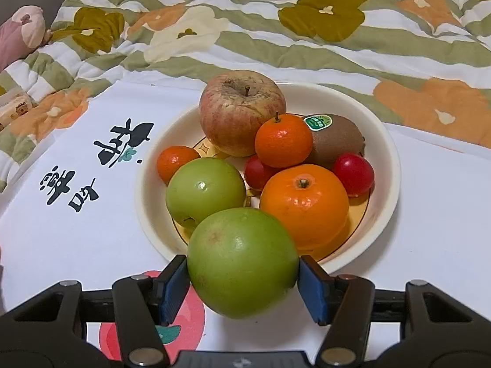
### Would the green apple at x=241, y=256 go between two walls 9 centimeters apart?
yes

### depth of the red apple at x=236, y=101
23.7 centimeters

